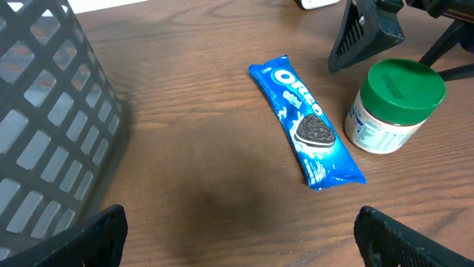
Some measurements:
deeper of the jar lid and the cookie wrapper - the cookie wrapper
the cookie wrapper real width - 4.8 centimeters
